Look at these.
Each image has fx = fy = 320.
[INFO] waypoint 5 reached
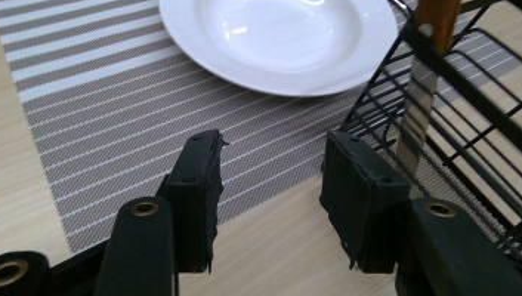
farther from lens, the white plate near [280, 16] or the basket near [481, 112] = white plate
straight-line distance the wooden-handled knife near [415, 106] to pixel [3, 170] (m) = 0.25
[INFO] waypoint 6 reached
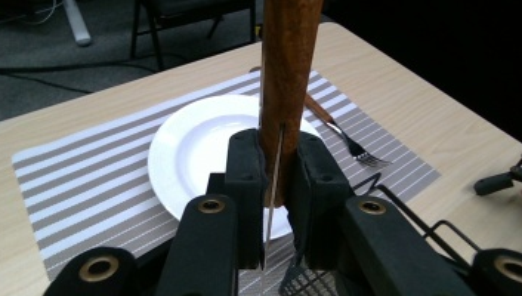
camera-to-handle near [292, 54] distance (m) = 0.07
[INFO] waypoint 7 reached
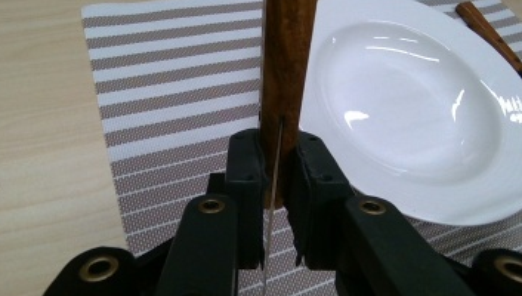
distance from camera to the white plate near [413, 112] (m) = 0.27
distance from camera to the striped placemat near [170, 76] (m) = 0.25
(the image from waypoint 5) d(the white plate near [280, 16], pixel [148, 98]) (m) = 0.15
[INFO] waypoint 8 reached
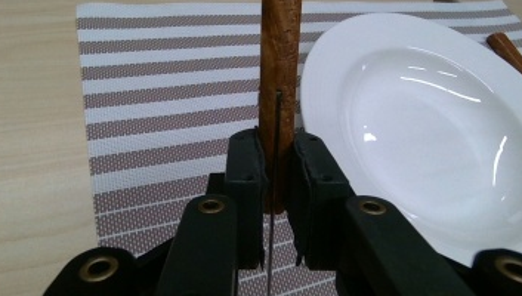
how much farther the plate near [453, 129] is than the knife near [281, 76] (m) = 0.16
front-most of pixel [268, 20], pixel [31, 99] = pixel [268, 20]
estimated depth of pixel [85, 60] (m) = 0.21
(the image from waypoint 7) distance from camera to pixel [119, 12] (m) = 0.27
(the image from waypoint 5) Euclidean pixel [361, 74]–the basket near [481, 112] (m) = 0.14
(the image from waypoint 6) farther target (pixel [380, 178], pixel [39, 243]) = pixel [380, 178]
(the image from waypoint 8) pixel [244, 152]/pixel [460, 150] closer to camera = pixel [244, 152]
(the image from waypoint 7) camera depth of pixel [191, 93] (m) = 0.24
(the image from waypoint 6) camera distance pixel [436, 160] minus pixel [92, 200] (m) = 0.10
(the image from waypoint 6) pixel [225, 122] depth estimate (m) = 0.42
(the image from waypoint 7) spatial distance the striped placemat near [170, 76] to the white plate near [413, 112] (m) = 0.20
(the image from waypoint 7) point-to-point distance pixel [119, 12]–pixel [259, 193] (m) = 0.26
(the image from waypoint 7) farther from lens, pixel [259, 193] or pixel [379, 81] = pixel [379, 81]
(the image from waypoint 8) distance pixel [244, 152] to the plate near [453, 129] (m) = 0.22
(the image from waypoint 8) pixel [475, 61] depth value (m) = 0.26
